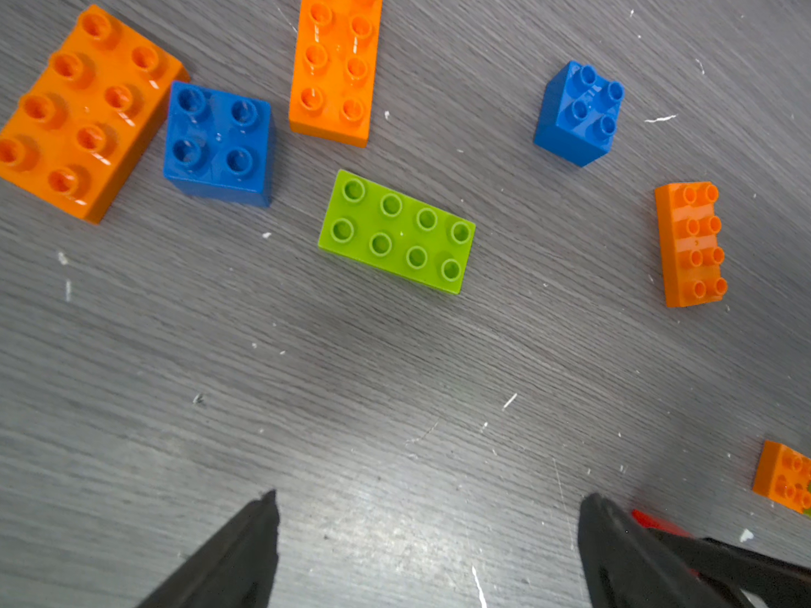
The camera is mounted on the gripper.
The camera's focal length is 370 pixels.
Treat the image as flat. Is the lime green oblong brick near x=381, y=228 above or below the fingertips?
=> Above
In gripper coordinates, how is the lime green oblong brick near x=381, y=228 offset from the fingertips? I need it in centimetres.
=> left 1.7; up 4.8; forward 9.1
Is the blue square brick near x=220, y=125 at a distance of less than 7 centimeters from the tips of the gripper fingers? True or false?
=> False
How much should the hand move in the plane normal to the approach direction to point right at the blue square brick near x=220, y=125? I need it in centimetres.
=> left 7.0; up 8.5
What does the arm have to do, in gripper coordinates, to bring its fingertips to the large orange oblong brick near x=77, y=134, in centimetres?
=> left 11.3; up 8.3; forward 7.0
